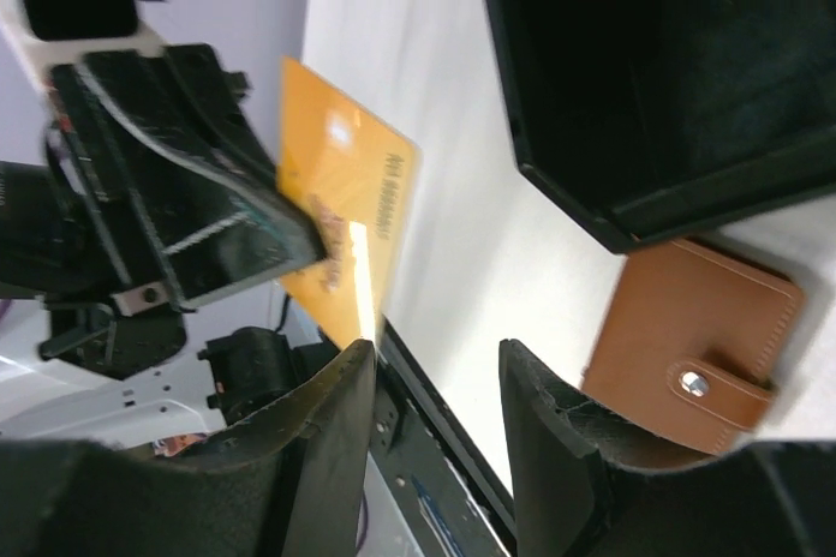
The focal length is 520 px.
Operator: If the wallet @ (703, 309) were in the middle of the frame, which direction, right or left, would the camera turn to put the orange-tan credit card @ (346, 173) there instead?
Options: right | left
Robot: left
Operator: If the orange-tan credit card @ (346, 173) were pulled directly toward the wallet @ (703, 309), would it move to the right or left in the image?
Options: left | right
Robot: right
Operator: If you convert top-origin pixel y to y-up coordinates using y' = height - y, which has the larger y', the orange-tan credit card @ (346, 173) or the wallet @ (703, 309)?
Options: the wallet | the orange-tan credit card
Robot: the orange-tan credit card
